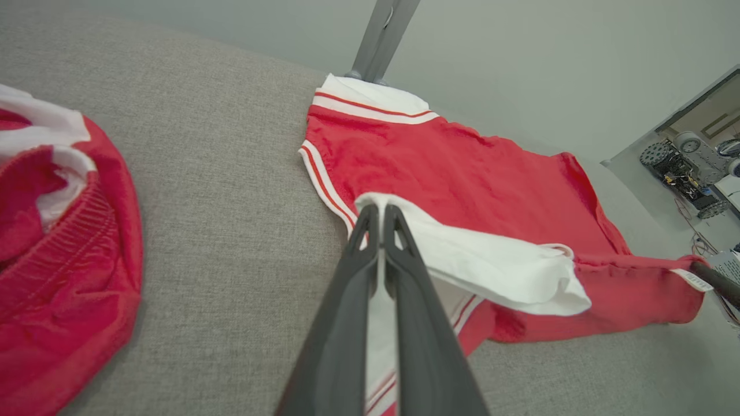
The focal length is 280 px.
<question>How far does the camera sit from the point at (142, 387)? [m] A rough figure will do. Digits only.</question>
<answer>0.12</answer>
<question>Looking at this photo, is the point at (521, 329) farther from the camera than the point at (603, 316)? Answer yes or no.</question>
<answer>No</answer>
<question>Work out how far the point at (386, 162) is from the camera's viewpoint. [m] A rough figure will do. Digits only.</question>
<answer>0.25</answer>
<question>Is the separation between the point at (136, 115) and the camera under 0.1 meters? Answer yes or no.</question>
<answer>No</answer>
